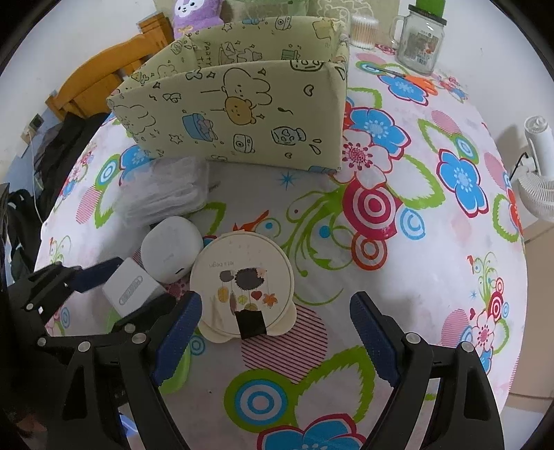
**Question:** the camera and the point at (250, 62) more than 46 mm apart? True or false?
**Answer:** True

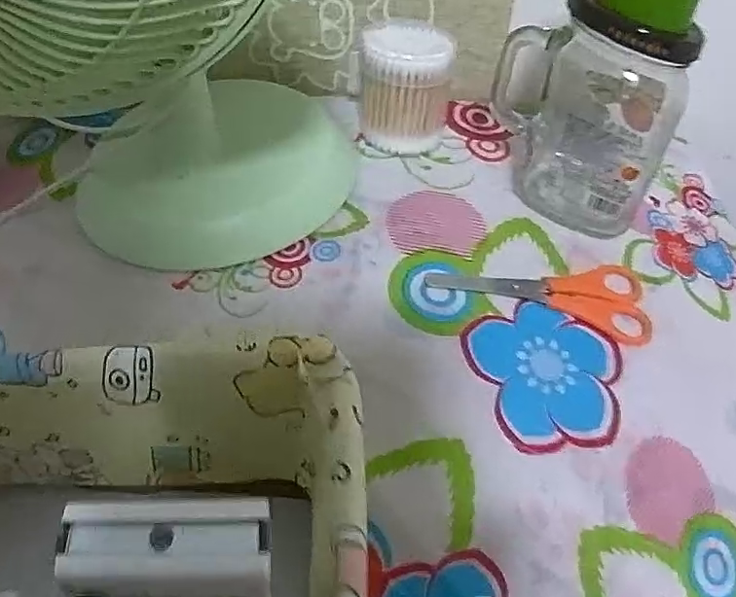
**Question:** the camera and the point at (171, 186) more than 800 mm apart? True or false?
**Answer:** False

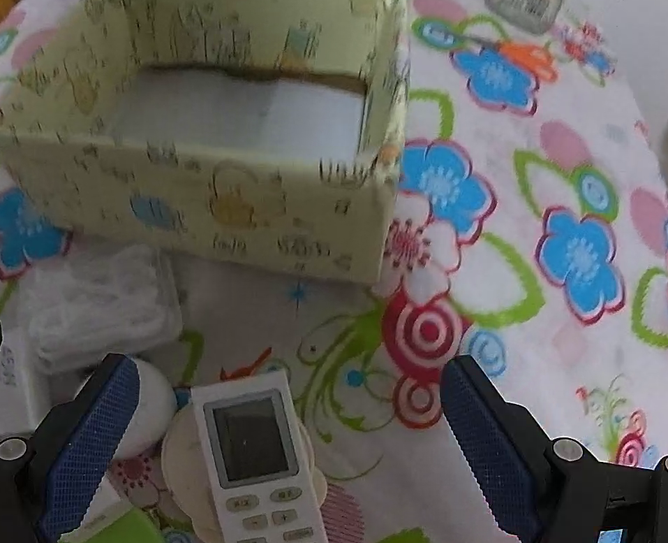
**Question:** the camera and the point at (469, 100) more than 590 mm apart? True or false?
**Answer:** False

